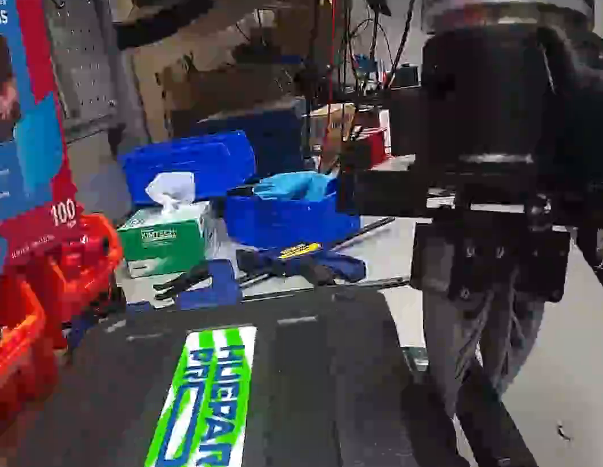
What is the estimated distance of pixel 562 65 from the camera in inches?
8.66

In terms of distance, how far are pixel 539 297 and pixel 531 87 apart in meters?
0.101

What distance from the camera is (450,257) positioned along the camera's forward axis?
0.261 m

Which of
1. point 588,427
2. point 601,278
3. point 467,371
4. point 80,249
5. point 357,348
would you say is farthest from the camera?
point 601,278

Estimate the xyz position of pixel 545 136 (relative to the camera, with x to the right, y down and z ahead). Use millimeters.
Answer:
(96, -38, 235)

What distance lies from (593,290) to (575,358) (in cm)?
14.2

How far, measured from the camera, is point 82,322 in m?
0.601

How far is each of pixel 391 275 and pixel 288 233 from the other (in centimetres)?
16.5

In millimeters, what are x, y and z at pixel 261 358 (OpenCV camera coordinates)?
(-18, 66, 300)

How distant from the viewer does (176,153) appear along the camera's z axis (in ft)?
2.721

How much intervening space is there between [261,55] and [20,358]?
1589mm

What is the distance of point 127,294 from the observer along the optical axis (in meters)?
0.720

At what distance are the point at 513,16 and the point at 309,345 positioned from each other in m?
0.180

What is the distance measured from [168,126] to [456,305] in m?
1.098

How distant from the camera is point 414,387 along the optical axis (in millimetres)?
267

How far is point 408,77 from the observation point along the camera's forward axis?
1.329m

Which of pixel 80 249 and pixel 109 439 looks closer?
pixel 109 439

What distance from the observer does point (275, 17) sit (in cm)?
213.7

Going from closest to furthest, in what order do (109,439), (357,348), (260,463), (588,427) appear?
(260,463), (109,439), (357,348), (588,427)

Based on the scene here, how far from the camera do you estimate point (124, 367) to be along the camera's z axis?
30.2cm

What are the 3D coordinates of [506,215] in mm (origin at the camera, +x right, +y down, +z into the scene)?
(89, -8, 259)

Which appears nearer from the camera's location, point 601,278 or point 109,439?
point 109,439

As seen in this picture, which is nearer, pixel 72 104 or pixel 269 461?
pixel 269 461
